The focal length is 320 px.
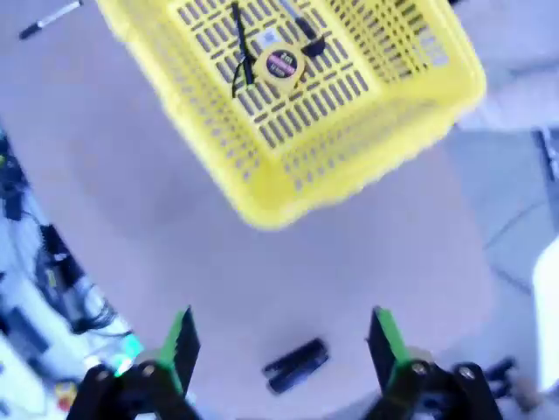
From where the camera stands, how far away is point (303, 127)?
412 millimetres

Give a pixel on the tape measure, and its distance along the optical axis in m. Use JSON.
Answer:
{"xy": [281, 64], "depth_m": 0.373}

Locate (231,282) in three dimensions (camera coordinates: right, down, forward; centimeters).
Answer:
(-7.3, 9.8, 47.0)

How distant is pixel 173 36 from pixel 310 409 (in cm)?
65.8

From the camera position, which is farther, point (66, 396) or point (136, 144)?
point (66, 396)

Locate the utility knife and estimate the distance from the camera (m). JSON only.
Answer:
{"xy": [303, 25], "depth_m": 0.361}

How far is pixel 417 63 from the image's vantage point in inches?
11.40

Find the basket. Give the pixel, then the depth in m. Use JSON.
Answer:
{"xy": [367, 141], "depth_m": 0.274}

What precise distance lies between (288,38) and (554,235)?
168.3 cm

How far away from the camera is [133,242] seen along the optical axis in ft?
1.474

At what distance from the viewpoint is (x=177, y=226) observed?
17.53 inches

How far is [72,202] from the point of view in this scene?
0.430 meters

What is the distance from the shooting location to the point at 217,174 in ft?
0.788

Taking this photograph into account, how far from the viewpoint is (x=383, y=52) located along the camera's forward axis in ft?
1.089

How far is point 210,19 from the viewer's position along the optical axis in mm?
368

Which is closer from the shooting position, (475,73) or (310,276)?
(475,73)

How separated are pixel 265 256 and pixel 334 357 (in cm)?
22.7

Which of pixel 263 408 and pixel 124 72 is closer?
pixel 124 72

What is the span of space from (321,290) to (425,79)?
0.332 metres

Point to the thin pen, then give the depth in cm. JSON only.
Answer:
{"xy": [243, 44], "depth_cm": 37.2}

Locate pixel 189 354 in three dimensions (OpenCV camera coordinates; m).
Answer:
(-0.037, 0.057, 0.119)
